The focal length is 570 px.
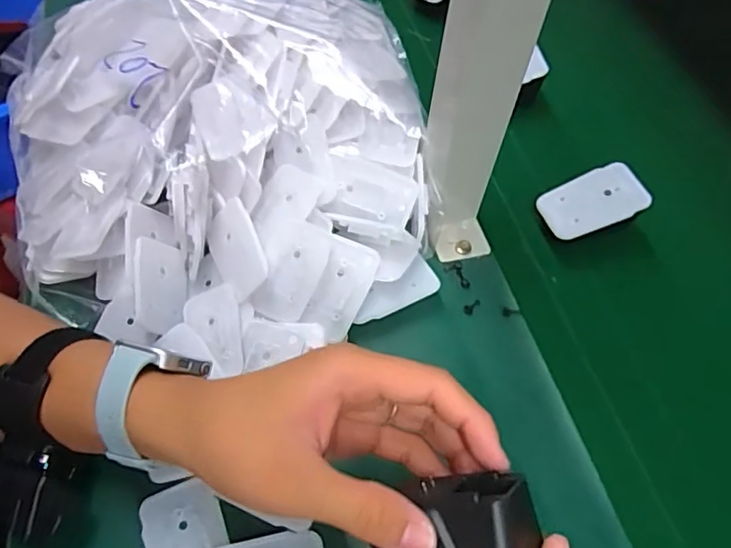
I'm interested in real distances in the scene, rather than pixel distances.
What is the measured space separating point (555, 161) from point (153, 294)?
33.2 centimetres

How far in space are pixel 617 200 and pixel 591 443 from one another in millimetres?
174

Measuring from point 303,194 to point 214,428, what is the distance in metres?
0.198

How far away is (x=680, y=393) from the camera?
15.10 inches

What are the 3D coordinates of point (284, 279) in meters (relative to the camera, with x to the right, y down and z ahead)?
(-0.056, 0.004, 0.382)

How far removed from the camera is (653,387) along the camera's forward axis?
0.387 m

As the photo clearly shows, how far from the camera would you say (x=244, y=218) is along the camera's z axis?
381 millimetres

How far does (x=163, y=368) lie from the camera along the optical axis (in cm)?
27.5

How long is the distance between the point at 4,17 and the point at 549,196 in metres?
0.882

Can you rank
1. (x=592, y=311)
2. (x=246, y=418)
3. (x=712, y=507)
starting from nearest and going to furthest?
(x=246, y=418)
(x=712, y=507)
(x=592, y=311)

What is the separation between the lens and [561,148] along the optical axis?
486 millimetres

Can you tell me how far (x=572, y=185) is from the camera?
44.0cm

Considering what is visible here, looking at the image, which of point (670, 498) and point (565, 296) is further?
point (565, 296)

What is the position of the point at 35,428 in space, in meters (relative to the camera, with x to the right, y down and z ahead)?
(-0.180, 0.085, 0.291)

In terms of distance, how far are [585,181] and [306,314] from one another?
231mm

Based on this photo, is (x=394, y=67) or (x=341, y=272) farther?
(x=394, y=67)

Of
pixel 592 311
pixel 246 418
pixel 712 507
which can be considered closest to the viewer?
pixel 246 418

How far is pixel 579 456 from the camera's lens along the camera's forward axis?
0.349 metres

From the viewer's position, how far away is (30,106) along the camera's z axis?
0.428 m

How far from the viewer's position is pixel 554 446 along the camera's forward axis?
1.163 feet

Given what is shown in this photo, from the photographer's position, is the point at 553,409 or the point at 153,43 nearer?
the point at 553,409

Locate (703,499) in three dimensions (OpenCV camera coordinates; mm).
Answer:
(194, 131, 350)

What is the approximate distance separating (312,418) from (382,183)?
208 mm
